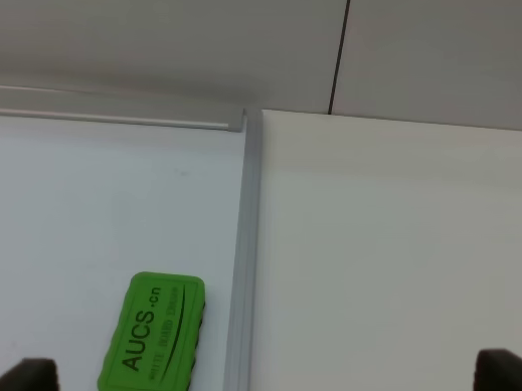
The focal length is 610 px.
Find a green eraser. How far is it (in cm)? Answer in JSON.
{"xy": [153, 341], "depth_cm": 42.5}
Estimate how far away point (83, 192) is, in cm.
57.0
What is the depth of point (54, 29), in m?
0.647
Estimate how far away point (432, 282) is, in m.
0.521
